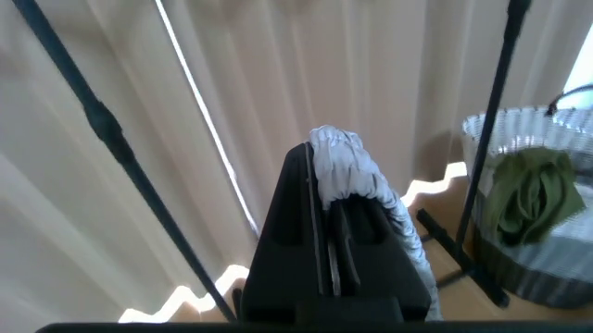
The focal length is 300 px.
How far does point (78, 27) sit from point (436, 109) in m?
0.96

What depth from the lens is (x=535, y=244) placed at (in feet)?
2.29

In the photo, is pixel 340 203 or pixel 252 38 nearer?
pixel 340 203

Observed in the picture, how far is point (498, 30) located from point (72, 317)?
157.1cm

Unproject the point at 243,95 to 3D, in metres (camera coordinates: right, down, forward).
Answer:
(-0.116, -0.169, 0.730)

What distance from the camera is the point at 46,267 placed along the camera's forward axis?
81.0cm

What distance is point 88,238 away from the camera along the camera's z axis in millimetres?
762

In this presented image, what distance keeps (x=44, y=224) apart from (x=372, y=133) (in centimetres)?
91.4

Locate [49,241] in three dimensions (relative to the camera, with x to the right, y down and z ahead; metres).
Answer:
(-0.621, 0.197, 0.773)

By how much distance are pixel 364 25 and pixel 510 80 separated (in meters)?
0.67

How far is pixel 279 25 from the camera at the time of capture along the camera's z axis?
0.65 meters

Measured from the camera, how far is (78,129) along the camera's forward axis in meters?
0.61

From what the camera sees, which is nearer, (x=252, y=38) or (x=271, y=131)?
(x=252, y=38)

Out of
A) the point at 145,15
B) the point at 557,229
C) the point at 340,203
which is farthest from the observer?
the point at 557,229

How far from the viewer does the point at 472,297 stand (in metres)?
0.89

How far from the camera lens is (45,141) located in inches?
24.23

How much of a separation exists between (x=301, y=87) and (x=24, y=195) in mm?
675

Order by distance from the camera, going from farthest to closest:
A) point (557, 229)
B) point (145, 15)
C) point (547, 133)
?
point (547, 133) > point (557, 229) > point (145, 15)

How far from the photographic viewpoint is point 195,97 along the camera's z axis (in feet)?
2.11

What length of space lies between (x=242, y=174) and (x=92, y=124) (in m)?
0.45

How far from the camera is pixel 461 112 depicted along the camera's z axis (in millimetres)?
1030

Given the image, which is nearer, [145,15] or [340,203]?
[340,203]

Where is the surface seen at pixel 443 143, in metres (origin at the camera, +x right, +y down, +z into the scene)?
(0.553, -0.080, 1.093)
